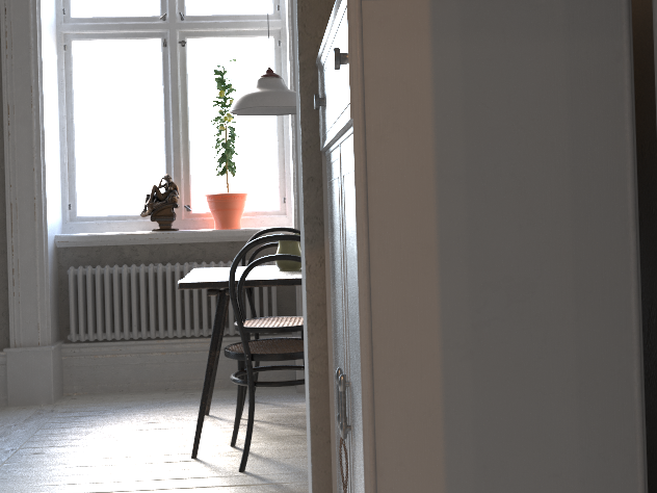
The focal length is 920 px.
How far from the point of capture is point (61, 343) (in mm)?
5184

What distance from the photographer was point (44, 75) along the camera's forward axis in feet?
16.4

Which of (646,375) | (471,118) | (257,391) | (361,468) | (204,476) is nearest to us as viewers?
(471,118)

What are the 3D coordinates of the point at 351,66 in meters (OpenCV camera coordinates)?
(0.03, -0.21, 1.08)

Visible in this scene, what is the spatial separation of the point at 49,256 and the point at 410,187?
14.0 feet

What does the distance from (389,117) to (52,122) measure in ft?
14.6

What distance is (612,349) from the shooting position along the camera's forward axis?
1117 millimetres

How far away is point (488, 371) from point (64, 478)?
2.86m

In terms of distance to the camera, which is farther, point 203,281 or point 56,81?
point 56,81

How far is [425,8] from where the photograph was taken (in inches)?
42.7

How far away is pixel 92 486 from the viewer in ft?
11.4

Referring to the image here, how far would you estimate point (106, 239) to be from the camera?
521 centimetres

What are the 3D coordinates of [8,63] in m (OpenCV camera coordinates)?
(-1.73, -0.99, 4.95)

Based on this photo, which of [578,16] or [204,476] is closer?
[578,16]

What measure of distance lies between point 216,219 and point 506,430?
4.28 meters

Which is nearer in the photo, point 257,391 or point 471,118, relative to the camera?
point 471,118

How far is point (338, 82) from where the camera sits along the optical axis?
4.26 feet

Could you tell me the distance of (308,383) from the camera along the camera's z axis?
5.76 ft

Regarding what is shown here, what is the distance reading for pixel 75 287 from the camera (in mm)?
5228

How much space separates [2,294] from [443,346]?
14.3 ft

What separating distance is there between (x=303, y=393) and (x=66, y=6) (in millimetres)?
2639

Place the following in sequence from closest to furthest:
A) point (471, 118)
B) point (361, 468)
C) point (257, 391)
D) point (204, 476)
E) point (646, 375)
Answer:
point (471, 118), point (361, 468), point (646, 375), point (204, 476), point (257, 391)

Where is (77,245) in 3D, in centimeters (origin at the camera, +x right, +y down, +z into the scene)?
(-142, 0, 523)
